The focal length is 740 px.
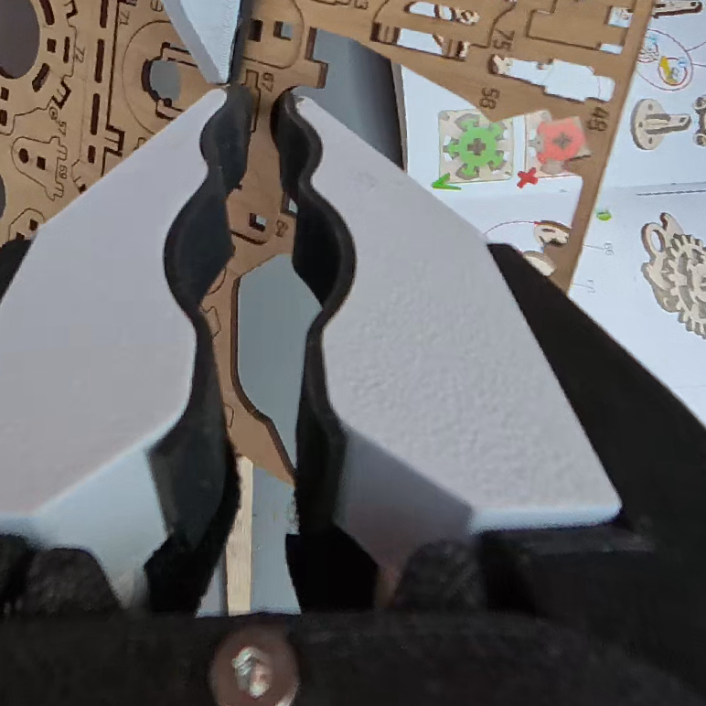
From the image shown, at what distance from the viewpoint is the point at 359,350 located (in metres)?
0.083

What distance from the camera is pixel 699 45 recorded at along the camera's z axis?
24.8 centimetres

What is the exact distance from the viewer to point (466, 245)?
0.317 feet

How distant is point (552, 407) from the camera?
0.080 m
